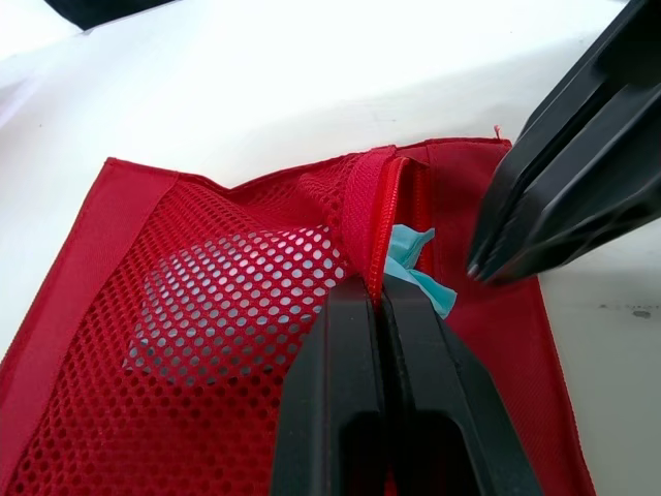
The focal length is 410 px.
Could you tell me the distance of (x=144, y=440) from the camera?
105 mm

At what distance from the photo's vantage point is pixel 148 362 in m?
0.115

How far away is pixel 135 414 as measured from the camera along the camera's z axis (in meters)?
0.109

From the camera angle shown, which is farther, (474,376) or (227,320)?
(227,320)

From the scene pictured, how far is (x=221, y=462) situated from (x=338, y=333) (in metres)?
0.057

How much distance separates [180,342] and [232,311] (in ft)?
0.057

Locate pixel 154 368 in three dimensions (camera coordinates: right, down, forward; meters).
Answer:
(-0.050, 0.033, 0.113)

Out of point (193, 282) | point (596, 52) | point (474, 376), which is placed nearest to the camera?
point (474, 376)

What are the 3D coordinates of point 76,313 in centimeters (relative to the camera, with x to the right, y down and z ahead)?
(-9.4, 2.3, 14.7)

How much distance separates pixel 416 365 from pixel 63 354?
13.0 centimetres

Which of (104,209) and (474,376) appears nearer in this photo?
(474,376)

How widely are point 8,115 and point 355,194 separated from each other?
471 millimetres

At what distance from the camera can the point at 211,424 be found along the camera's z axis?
10.3 centimetres

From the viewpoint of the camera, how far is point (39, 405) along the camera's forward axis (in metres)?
0.128

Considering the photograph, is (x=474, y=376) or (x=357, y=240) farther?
(x=357, y=240)

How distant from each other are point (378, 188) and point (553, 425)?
7.5 cm

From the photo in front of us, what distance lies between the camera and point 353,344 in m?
0.066

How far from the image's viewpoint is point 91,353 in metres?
0.128

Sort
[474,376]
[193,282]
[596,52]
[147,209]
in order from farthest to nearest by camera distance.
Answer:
[147,209] > [193,282] > [596,52] > [474,376]

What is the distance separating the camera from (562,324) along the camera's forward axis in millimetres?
117

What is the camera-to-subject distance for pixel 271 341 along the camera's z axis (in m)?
0.107

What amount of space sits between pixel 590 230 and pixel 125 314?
13.4cm

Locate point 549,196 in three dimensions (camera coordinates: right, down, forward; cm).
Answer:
(4.8, -1.2, 9.0)
